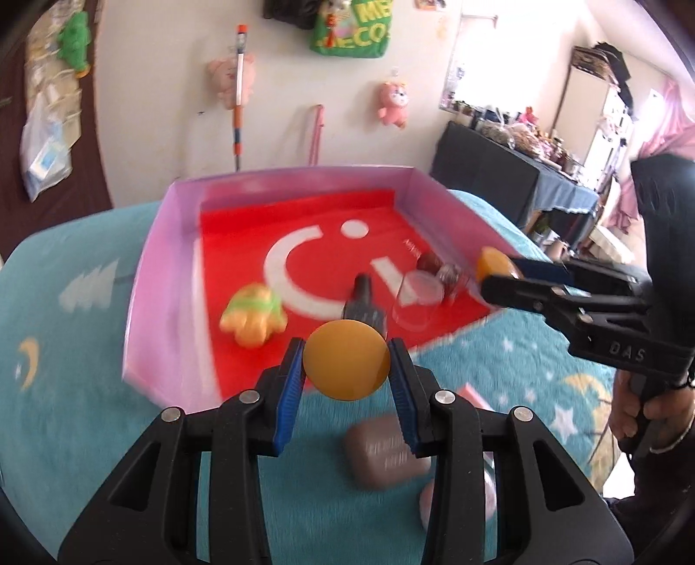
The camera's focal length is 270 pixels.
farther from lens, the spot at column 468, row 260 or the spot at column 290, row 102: the spot at column 290, row 102
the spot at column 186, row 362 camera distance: 0.167 m
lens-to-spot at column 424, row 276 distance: 0.227 m
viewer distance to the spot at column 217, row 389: 0.158 m
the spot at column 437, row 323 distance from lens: 0.233 m
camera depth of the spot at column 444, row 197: 0.305 m
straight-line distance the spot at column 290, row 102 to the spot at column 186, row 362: 1.171 m
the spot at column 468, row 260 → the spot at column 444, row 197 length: 0.083 m
